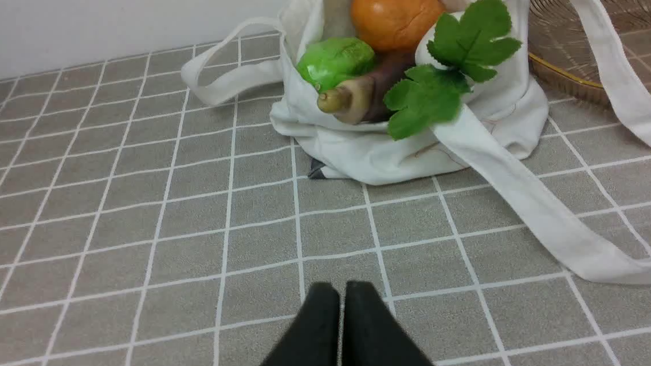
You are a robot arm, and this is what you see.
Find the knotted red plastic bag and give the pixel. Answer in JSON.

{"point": null}

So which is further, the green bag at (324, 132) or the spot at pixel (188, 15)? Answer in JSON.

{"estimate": null}

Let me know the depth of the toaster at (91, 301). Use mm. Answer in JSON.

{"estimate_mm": null}

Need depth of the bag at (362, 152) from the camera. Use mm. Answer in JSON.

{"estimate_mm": 341}

